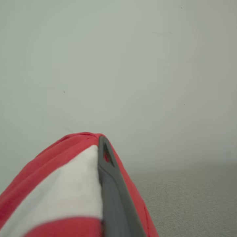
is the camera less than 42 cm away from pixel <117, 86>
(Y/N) N
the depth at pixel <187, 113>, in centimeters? approximately 78.3 cm
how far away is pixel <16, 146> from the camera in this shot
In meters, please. approximately 0.607 m
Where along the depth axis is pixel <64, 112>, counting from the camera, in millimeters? approximately 638 mm
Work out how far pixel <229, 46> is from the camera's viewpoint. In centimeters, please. approximately 76.9 cm
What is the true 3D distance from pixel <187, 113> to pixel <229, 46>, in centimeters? approximately 33.9 cm
